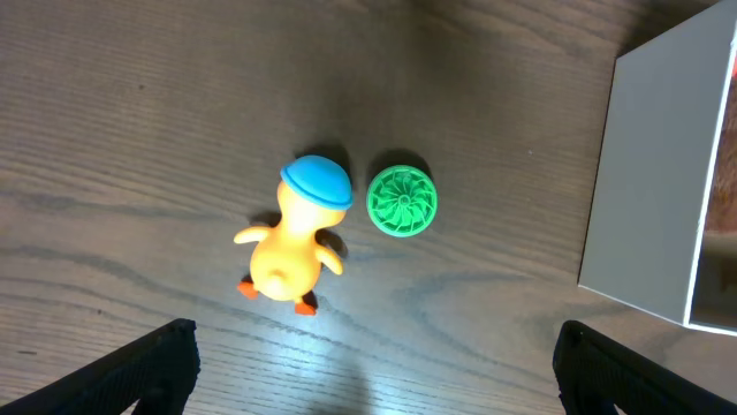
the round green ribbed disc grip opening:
5.0 cm
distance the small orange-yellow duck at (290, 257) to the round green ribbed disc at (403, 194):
9.0 cm
